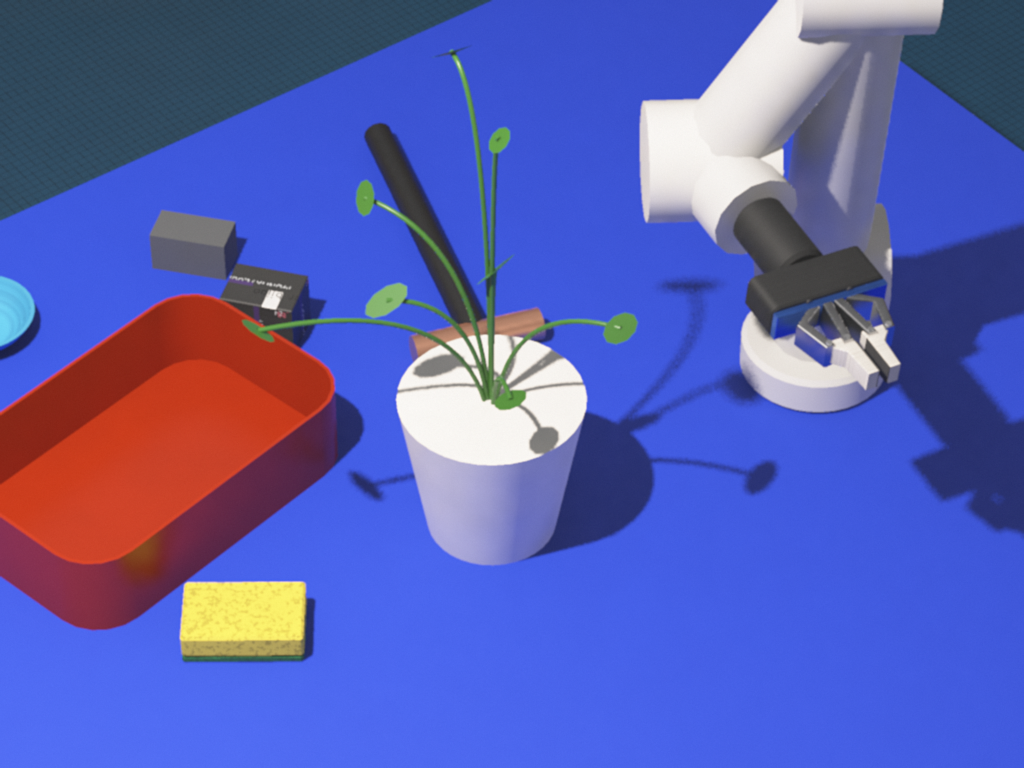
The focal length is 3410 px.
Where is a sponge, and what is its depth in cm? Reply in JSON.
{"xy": [243, 622], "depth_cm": 256.1}
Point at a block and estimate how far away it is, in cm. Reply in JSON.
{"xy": [193, 245], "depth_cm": 286.7}
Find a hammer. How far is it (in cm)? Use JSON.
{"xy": [426, 220], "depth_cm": 290.4}
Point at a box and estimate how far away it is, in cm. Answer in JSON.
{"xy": [270, 298], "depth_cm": 279.3}
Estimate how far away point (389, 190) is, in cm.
295.7
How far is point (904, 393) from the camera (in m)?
2.786
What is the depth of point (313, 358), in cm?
270.8
